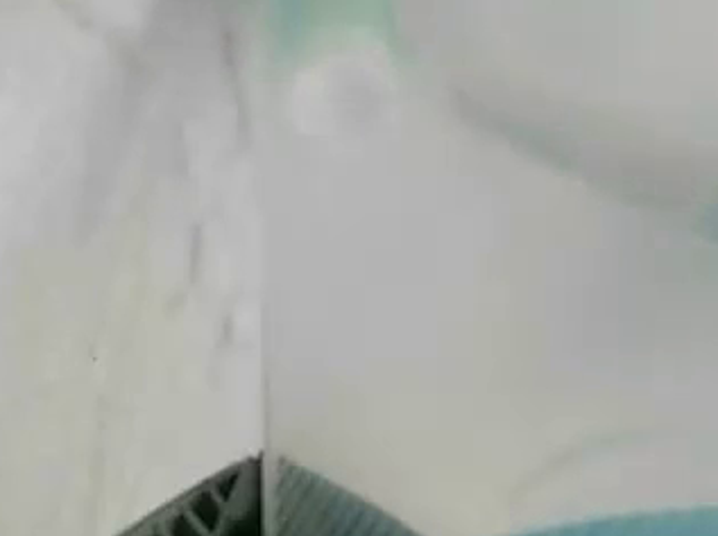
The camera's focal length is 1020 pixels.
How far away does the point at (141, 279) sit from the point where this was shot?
Somewhere near 9.9in.
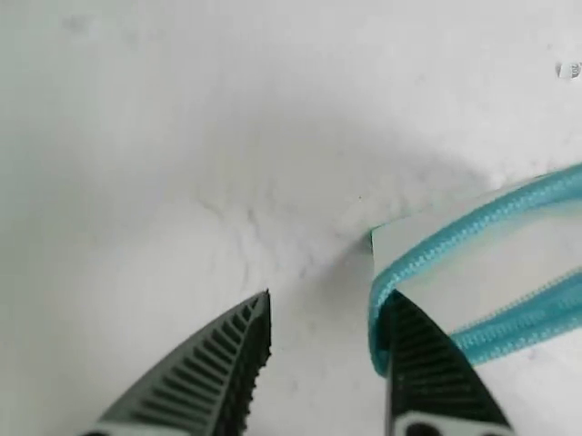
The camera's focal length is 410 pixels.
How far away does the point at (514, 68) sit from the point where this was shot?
Somewhere near 11.0in.
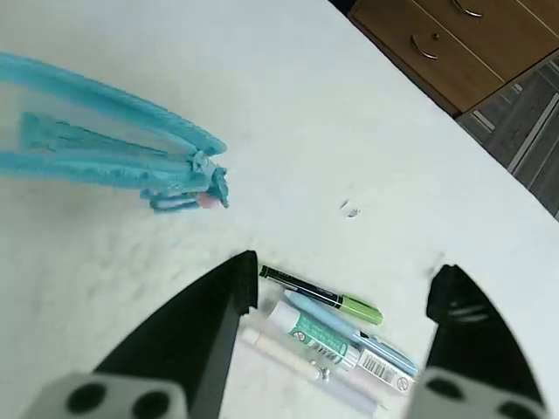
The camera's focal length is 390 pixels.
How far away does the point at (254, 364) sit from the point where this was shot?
Somewhere near 12.7in.
